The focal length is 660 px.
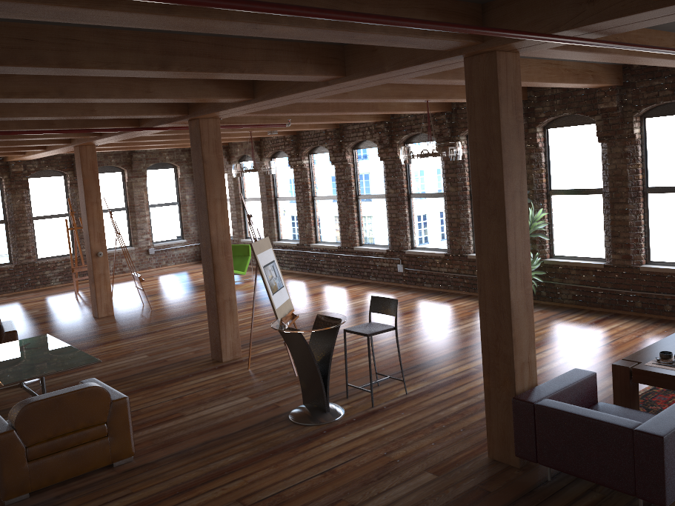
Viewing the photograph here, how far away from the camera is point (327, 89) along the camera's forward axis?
20.0 ft

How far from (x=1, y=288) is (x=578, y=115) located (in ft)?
42.3

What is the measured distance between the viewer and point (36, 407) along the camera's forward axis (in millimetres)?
5117

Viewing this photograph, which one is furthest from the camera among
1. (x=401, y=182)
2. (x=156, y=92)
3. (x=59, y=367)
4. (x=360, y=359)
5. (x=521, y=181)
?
(x=401, y=182)

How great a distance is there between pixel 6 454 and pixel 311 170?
1020 centimetres

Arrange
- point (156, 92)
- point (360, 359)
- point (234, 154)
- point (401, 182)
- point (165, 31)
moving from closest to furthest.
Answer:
point (165, 31), point (156, 92), point (360, 359), point (401, 182), point (234, 154)

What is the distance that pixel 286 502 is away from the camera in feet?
15.6

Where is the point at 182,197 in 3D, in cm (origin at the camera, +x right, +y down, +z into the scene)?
(-427, -153, 1797)

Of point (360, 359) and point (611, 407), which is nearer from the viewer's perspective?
point (611, 407)

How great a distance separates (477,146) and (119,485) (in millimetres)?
3815

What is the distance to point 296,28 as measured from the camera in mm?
3536

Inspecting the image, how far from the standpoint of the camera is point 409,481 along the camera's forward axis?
195 inches

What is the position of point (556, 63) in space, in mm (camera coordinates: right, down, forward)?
(2584, -2235, 7680)

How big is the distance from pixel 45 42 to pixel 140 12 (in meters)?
1.47

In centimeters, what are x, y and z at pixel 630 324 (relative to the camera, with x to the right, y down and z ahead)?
(383, 93, 870)

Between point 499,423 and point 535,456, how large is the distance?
410 mm

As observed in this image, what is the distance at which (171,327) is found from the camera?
10603mm

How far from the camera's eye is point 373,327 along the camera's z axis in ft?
22.0

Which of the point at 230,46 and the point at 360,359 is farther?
the point at 360,359

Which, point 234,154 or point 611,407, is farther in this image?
point 234,154

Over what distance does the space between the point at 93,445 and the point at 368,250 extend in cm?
829

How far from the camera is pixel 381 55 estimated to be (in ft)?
17.3

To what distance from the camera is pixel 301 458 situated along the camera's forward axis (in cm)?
547
